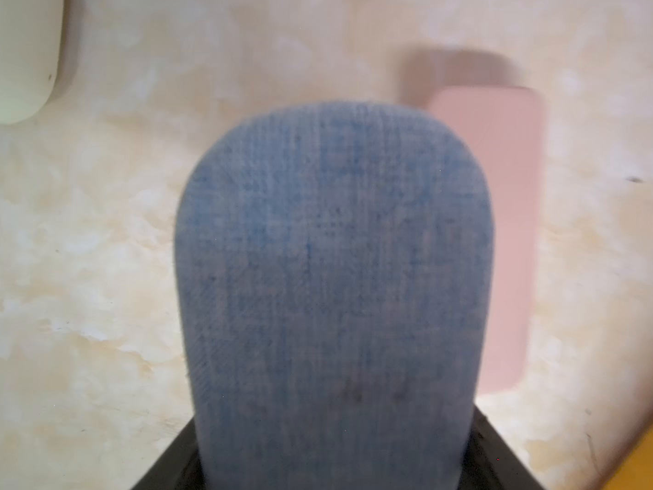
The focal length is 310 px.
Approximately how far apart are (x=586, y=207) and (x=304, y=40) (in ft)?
0.661

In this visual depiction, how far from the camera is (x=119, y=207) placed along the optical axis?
0.180 metres

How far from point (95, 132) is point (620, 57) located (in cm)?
31.0

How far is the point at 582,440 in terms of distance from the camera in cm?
23.6

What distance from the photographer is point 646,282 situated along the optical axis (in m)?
0.212

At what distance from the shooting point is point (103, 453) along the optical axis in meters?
0.212

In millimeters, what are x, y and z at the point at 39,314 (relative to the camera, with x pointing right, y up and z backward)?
(-175, -39, -190)

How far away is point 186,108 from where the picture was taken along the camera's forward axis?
0.171 meters

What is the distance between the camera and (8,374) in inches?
7.75

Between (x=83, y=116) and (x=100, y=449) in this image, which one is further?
(x=100, y=449)

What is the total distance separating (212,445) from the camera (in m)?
0.062

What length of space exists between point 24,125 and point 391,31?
0.686 feet

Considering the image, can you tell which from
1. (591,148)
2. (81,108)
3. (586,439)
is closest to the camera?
(81,108)

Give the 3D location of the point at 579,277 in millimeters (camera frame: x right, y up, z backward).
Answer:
(171, -20, -207)

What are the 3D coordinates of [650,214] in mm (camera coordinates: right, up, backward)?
(215, 19, -201)

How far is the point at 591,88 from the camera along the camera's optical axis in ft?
0.597

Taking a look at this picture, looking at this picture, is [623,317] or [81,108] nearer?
[81,108]

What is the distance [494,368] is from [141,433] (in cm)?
22.8

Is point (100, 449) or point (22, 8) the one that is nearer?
point (22, 8)

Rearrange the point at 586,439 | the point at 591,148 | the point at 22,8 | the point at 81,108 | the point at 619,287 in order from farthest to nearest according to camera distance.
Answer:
the point at 586,439, the point at 619,287, the point at 591,148, the point at 81,108, the point at 22,8

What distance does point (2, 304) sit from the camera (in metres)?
0.188

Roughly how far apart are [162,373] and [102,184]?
0.115 metres

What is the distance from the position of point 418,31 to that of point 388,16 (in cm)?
1.9
